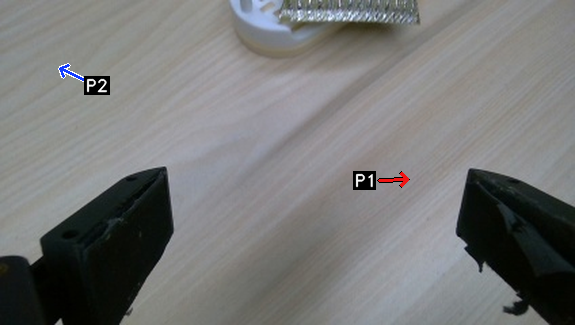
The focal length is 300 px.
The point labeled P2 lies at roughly 0.20 meters from the camera.
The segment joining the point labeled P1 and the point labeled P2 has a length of 0.25 meters.
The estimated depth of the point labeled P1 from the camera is 0.18 meters.
